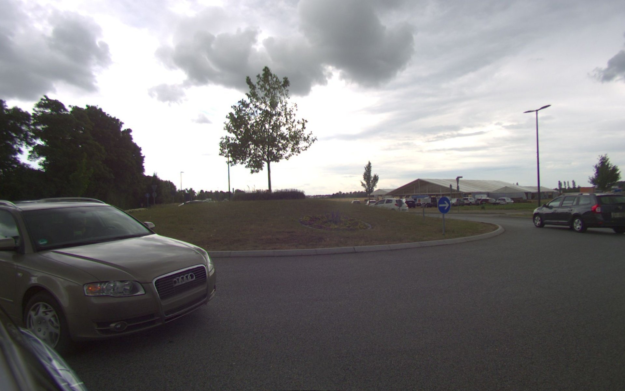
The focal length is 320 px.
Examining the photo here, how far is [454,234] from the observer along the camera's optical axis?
1111cm

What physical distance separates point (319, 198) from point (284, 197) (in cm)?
208

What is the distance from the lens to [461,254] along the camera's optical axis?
303 inches

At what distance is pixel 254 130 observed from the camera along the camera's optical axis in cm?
1848

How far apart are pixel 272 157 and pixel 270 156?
35 cm

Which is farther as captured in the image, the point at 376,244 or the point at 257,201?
the point at 257,201

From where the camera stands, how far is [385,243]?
9252 mm

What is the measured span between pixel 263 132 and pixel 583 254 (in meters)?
15.7

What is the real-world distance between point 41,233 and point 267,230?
597cm

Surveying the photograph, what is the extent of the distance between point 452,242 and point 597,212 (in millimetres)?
6822

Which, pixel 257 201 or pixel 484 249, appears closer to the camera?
pixel 484 249

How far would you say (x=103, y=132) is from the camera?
4203 cm

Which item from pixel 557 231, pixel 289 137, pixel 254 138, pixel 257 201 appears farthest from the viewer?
pixel 289 137

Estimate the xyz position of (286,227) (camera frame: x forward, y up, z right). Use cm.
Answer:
(1102, -108, -73)

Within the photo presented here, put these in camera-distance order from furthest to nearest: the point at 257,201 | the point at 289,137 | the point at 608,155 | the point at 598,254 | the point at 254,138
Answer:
the point at 608,155 > the point at 289,137 > the point at 254,138 > the point at 257,201 > the point at 598,254

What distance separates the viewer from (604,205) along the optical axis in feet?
37.9

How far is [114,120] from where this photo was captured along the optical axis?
150 feet

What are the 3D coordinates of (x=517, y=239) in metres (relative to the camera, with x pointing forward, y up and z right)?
(10.38, -1.40, 6.71)

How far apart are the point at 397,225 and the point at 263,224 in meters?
5.10

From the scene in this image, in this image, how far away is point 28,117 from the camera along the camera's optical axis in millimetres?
36370

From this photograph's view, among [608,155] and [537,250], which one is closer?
[537,250]

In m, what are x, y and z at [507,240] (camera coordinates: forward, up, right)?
(10.00, -1.39, 6.15)

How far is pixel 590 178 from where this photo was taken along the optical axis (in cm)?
3741
